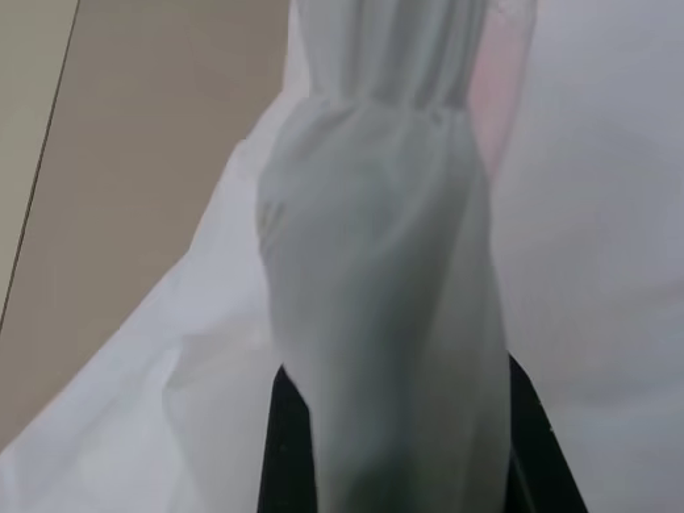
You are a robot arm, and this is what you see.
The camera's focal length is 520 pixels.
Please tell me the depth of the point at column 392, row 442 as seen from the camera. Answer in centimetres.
7.6
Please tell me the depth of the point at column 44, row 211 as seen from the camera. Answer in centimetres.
25.3
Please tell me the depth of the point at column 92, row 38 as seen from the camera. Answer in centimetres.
29.3
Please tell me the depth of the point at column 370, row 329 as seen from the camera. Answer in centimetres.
8.7
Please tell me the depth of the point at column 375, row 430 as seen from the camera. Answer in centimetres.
7.7
